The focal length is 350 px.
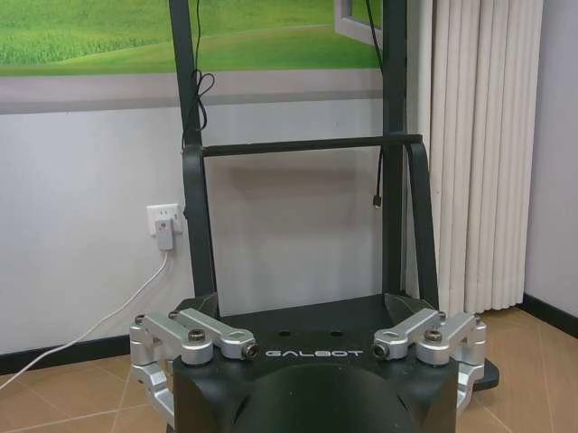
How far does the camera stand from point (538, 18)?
938 millimetres

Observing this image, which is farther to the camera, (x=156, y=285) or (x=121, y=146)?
(x=156, y=285)

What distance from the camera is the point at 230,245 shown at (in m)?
1.041

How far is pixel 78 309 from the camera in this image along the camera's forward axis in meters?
0.981

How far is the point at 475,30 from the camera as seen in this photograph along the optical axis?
0.913 meters

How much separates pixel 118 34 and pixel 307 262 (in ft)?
2.621

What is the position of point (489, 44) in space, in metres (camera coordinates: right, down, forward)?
(0.547, -0.464, 0.924)

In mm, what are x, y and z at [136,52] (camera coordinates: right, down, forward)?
(-368, -418, 876)

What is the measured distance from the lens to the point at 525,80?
3.171ft

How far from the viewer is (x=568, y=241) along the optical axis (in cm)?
98.6

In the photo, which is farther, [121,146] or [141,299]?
[141,299]

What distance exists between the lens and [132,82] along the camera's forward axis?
0.889 metres

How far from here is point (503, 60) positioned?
0.942 m

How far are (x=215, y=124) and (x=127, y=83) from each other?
0.780ft

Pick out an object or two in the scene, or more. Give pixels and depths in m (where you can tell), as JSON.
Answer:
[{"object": "white wall socket", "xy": [155, 215], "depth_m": 0.965}, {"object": "white cable", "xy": [99, 323]}]

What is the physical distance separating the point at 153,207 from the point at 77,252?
23.7 centimetres

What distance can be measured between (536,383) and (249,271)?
778 mm
